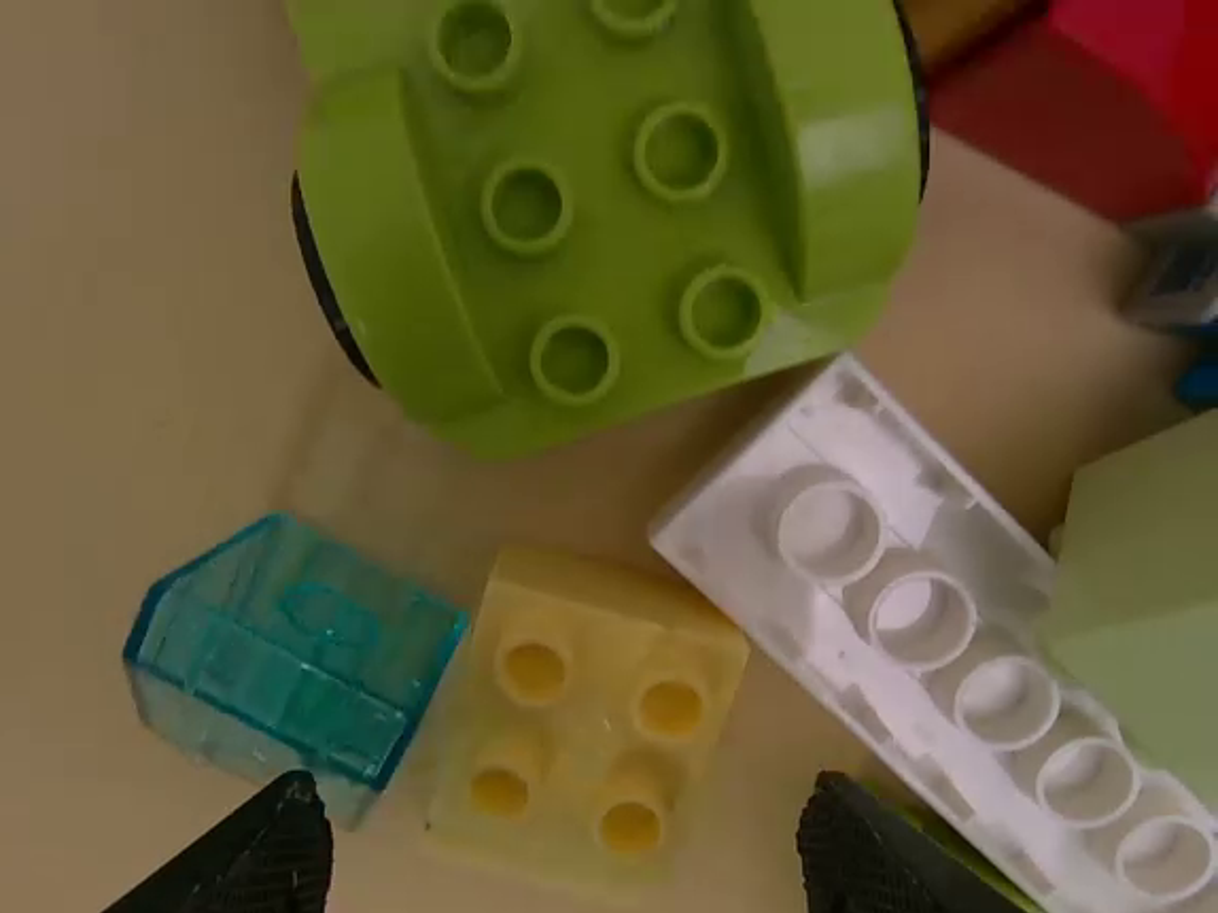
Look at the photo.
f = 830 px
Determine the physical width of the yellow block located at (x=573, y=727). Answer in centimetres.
3.4 cm.

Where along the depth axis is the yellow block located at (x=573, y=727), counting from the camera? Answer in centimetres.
10.2 cm.

